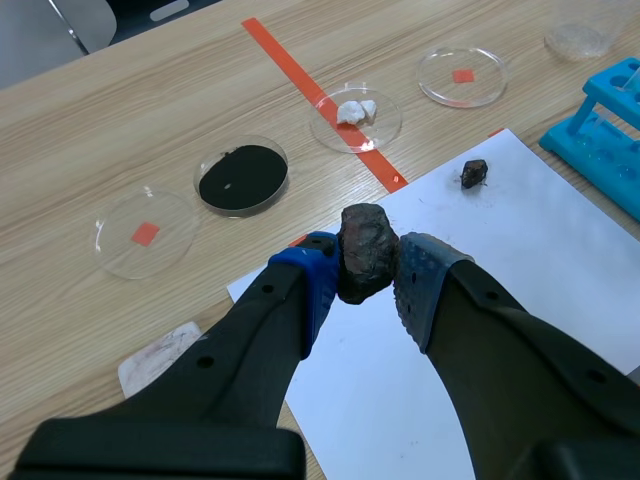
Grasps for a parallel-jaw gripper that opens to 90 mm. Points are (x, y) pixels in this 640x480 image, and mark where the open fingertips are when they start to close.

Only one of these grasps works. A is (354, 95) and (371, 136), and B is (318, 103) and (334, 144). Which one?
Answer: A

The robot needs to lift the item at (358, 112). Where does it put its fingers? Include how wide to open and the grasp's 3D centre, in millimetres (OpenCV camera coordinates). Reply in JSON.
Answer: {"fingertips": [[319, 124], [392, 108]], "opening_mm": 75, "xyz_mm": [32, -131, 392]}

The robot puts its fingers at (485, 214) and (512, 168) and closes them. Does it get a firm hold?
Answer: No

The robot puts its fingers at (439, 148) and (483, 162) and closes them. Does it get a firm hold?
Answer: No

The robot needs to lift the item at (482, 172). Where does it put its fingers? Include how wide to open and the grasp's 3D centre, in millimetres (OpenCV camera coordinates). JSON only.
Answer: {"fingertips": [[449, 171], [495, 186]], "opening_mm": 41, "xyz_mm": [130, -60, 344]}

